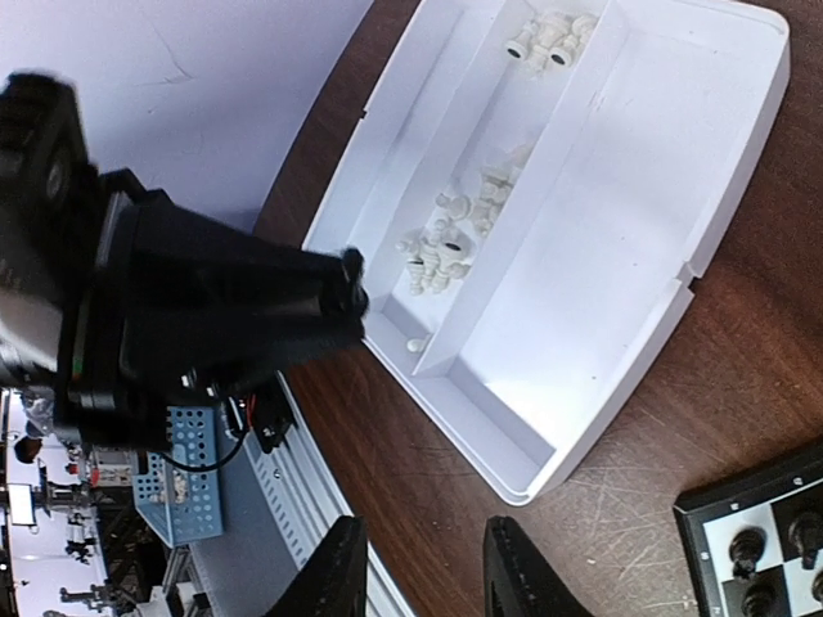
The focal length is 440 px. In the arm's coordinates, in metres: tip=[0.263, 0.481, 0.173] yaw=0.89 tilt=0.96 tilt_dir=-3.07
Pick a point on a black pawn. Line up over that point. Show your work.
Black pawn: pixel (747, 546)
Where the gripper would land: (632, 454)
Gap right in the picture ≈ 0.064 m
Gap up in the picture ≈ -0.044 m
Picture right, in the arm's axes = (cos(yaw), sin(yaw)) = (cos(0.89), sin(0.89)) = (0.629, 0.777)
Picture up, in the arm's axes = (-sin(yaw), cos(yaw)) = (-0.777, 0.629)
Move = gap right * picture right + gap up * picture up = 0.064 * (0.629, 0.777) + (-0.044) * (-0.777, 0.629) = (0.074, 0.022) m
Goal = tip + move = (0.263, 0.481) + (0.074, 0.022) = (0.337, 0.503) m
Length of the move = sqrt(0.074^2 + 0.022^2) = 0.077 m
Already lined up (within 0.02 m)? 0.077 >= 0.02, so no
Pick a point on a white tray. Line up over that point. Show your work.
White tray: pixel (650, 131)
Where the gripper would land: (632, 454)
Gap right in the picture ≈ 0.038 m
Gap up in the picture ≈ 0.170 m
Picture right, in the arm's axes = (cos(yaw), sin(yaw)) = (cos(0.89), sin(0.89)) = (0.629, 0.777)
Picture up, in the arm's axes = (-sin(yaw), cos(yaw)) = (-0.777, 0.629)
Move = gap right * picture right + gap up * picture up = 0.038 * (0.629, 0.777) + 0.170 * (-0.777, 0.629) = (-0.108, 0.136) m
Goal = tip + move = (0.263, 0.481) + (-0.108, 0.136) = (0.155, 0.617) m
Length of the move = sqrt((-0.108)^2 + 0.136^2) = 0.174 m
Already lined up (within 0.02 m)? 0.174 >= 0.02, so no
